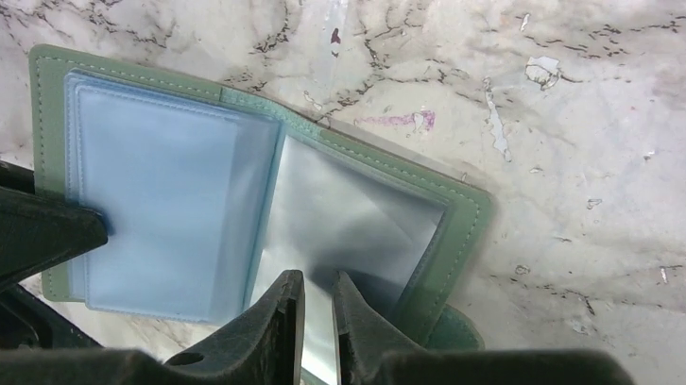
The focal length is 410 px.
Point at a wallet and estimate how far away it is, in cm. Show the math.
Pixel: (236, 192)
Opposite edges: (35, 161), (450, 290)
Span in pixels = √((450 − 35)² + (290 − 161)²) = 435 px
True span ≈ 15.2 cm
Depth = focal length × true span ÷ span in pixels = 410 × 15.2 ÷ 435 = 14.3 cm
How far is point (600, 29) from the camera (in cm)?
9.8
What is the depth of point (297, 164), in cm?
14.6
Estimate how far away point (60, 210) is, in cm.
14.1
